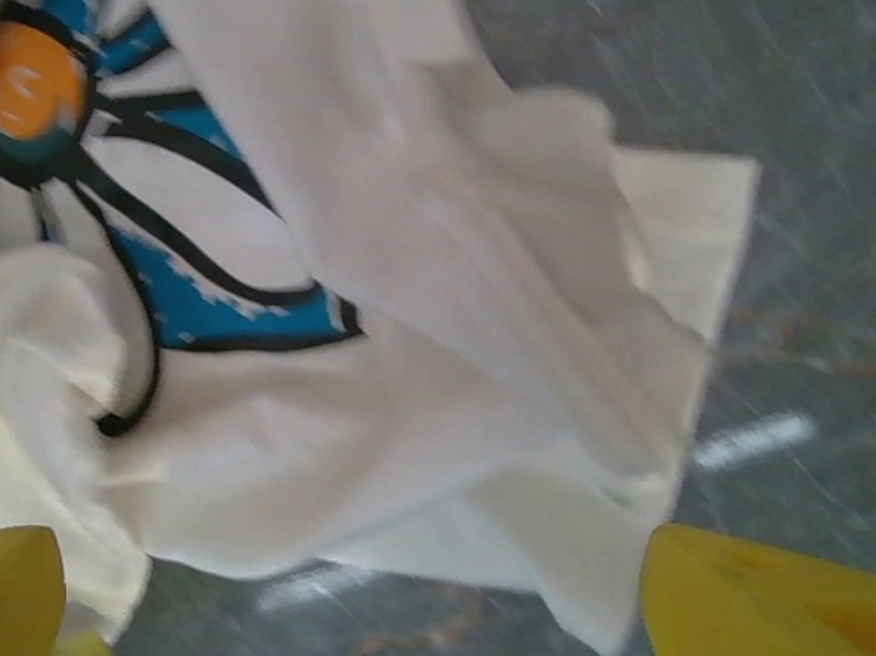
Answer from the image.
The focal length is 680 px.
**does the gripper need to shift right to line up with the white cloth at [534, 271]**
Yes

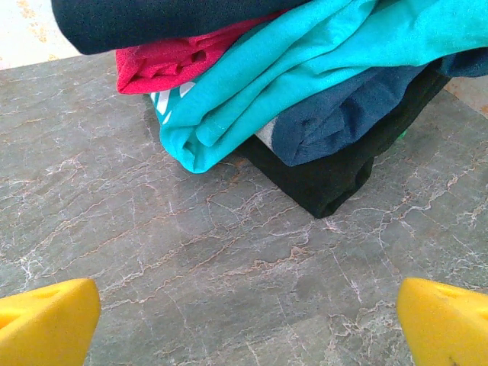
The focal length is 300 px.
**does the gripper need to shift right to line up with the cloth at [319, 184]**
Yes

